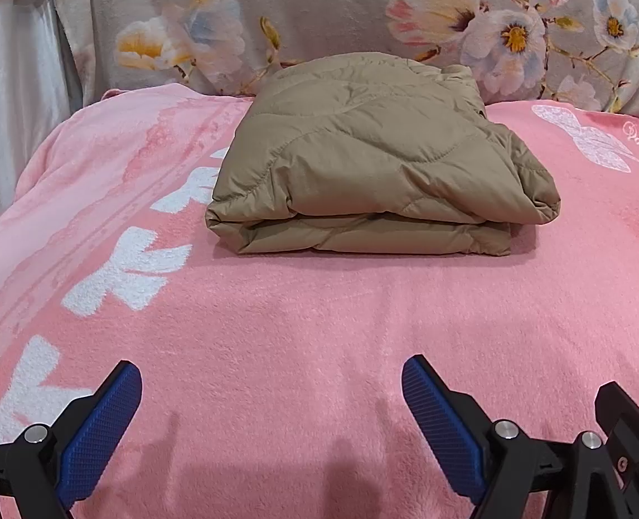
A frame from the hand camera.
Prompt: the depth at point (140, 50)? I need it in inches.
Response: 21.4 inches.

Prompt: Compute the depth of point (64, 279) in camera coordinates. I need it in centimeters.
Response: 23.9 centimeters.

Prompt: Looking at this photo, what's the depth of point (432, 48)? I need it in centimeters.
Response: 51.3 centimeters.

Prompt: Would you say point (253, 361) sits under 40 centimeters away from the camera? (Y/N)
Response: Y.

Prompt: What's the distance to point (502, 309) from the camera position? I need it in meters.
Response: 0.191 meters.

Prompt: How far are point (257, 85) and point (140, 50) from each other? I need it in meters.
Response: 0.268 meters.

